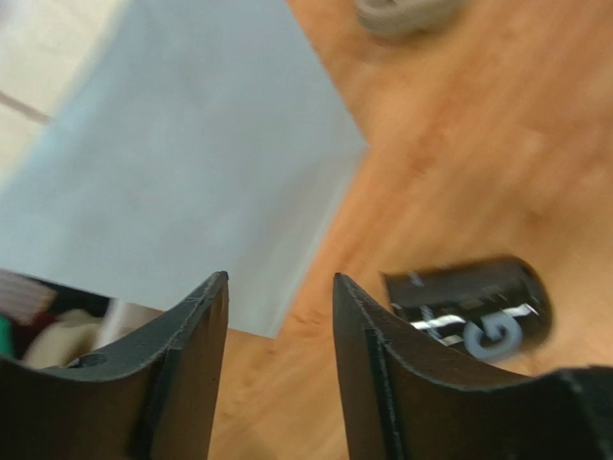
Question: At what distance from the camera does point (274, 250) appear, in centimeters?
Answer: 34 cm

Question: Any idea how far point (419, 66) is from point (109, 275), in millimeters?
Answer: 359 mm

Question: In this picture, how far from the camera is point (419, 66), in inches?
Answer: 17 in

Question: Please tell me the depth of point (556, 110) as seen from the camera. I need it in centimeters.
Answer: 36 cm

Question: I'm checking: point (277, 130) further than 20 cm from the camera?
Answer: yes

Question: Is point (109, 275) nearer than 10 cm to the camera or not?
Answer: no

